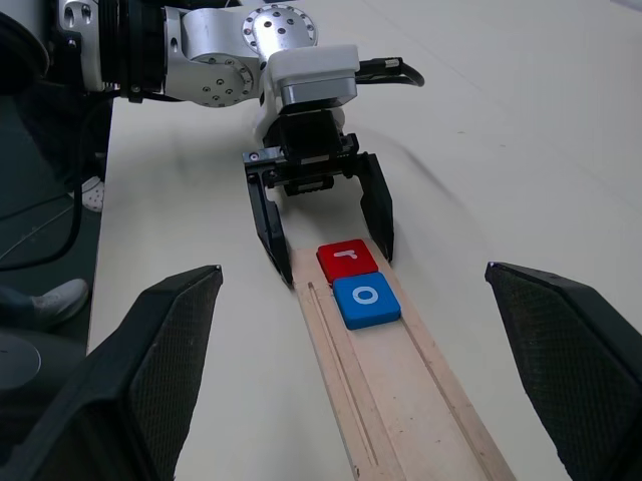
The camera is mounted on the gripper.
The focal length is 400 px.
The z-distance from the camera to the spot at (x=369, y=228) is 27 cm.
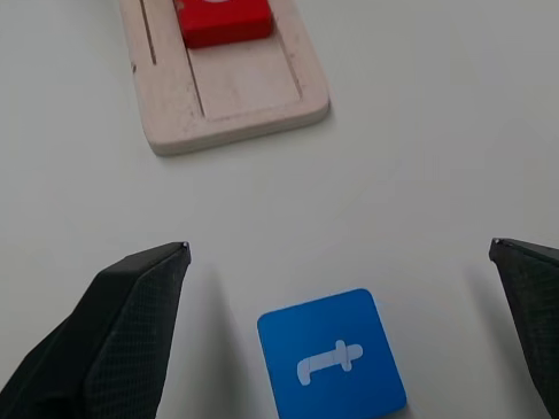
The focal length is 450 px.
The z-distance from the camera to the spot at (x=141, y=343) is 7 cm.
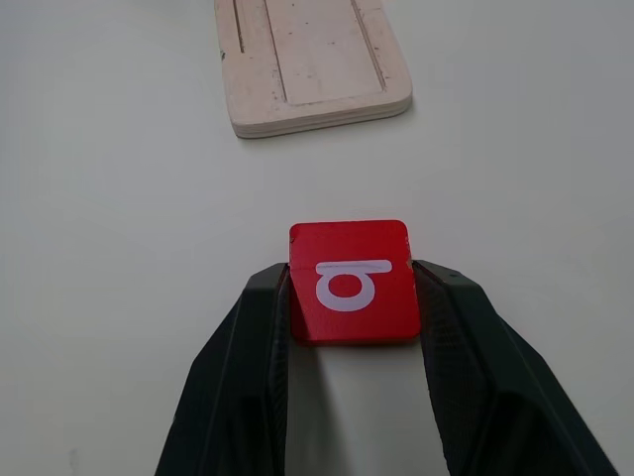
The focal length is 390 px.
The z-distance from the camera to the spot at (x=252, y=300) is 8 cm.
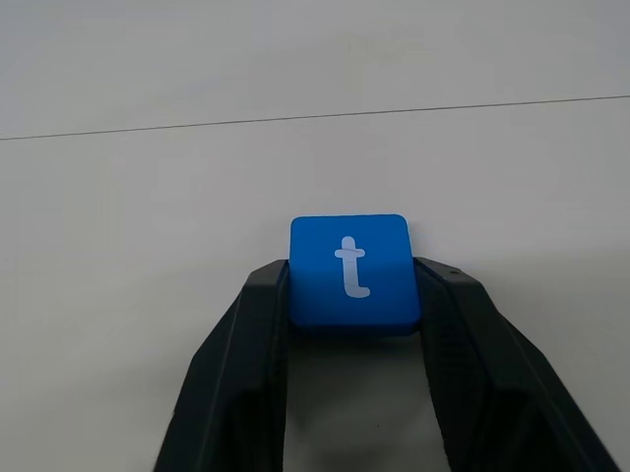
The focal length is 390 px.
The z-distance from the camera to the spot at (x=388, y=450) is 8 cm.
